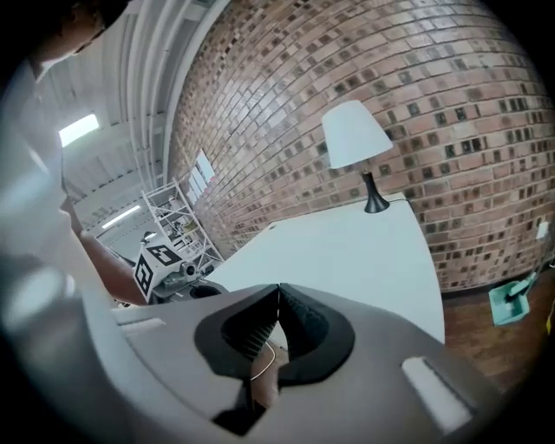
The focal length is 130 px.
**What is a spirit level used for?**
A spirit level is used to check whether a surface is perfectly horizontal or vertical.

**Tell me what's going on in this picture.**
A wide-angle view past dark gripper fingers shows a lamp on a white surface, a brick wall, a metal shelving rack and part of a person on the left.

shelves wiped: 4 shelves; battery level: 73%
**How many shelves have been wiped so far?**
4 shelves have been wiped so far.

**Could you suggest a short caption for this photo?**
A gripper's view of a lamp on a white surface beside a brick wall.

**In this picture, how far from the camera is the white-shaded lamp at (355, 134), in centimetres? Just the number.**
29.6

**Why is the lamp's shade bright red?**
It isn't red; the shade is white.

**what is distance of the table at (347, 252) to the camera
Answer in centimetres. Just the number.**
31.4

